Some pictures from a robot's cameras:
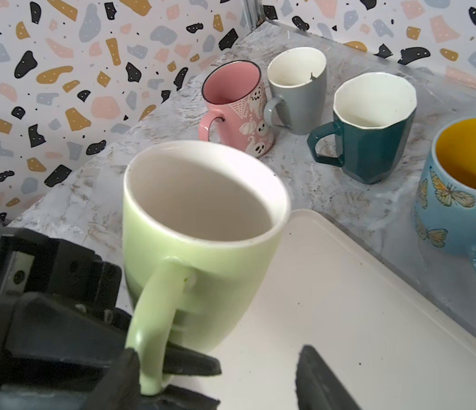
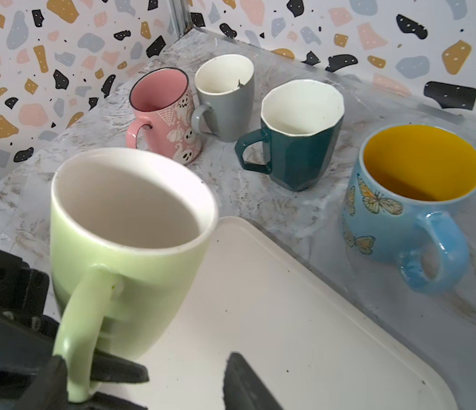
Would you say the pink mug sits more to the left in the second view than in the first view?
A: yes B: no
A
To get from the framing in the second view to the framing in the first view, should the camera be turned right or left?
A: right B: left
B
